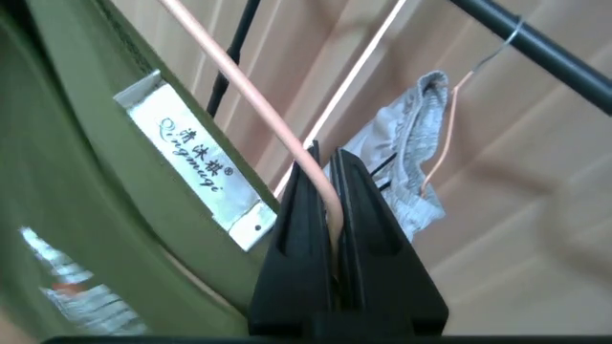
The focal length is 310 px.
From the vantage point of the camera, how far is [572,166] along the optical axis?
47.7cm

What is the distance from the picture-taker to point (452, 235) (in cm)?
63.5

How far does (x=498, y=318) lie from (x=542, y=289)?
121 millimetres

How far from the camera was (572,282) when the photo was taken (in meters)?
0.533

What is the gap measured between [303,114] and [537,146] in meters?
0.450

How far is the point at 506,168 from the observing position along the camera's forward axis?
52.4 cm

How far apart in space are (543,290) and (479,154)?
11.25 inches

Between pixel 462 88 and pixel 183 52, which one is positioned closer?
pixel 462 88

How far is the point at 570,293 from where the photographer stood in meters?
0.543

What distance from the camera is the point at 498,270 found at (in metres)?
0.607

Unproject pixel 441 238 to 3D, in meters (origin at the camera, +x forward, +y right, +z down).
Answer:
(0.654, 0.287, 0.137)

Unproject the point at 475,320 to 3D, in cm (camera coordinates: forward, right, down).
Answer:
(68.0, 37.5, 32.3)

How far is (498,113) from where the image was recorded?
1.617ft

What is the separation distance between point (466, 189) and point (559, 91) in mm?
212

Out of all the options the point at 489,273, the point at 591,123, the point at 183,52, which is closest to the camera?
the point at 591,123

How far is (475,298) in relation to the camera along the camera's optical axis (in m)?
0.659

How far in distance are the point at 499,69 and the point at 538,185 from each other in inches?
8.07

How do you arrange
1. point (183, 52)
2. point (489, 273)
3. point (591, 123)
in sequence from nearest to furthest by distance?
point (591, 123) < point (489, 273) < point (183, 52)

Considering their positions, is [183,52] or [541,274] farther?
[183,52]

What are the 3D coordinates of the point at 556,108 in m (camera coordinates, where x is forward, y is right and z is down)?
(0.449, 0.365, -0.094)

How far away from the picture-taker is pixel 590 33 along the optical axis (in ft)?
1.330

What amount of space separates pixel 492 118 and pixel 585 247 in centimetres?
25.9

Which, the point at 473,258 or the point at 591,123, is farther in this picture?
the point at 473,258
